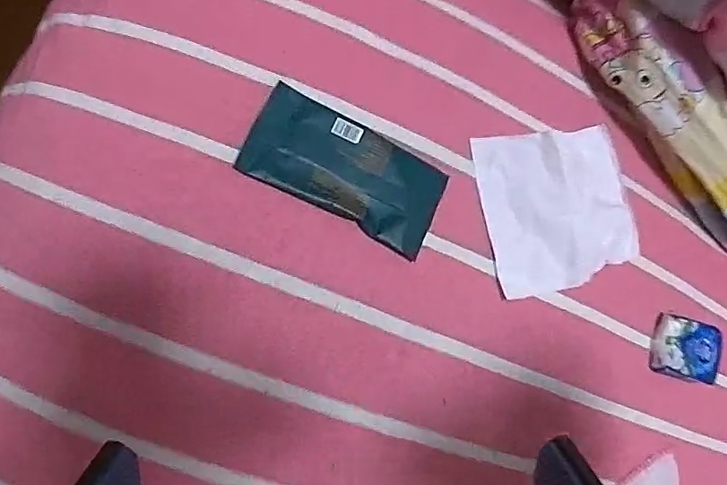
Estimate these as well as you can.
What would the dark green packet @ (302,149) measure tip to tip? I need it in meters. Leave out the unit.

0.139

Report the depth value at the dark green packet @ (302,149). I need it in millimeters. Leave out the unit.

362

